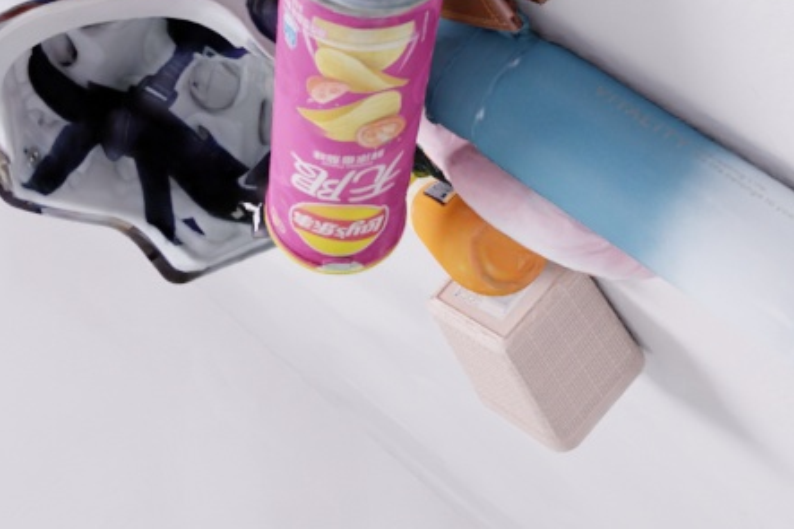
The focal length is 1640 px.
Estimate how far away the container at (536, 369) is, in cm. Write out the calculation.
Edges: (449, 279), (562, 452)
Actual size ~ 13.3 cm
Size in pixels = sqrt((562 - 449)**2 + (452 - 279)**2) = 207 px
Distance = focal length * actual size / size in pixels = 1640 * 13.3 / 207 = 105.4 cm
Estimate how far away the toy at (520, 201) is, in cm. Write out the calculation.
Edges: (421, 125), (640, 280)
Actual size ~ 13.6 cm
Size in pixels = sqrt((640 - 421)**2 + (280 - 125)**2) = 268 px
Distance = focal length * actual size / size in pixels = 1640 * 13.6 / 268 = 83.2 cm
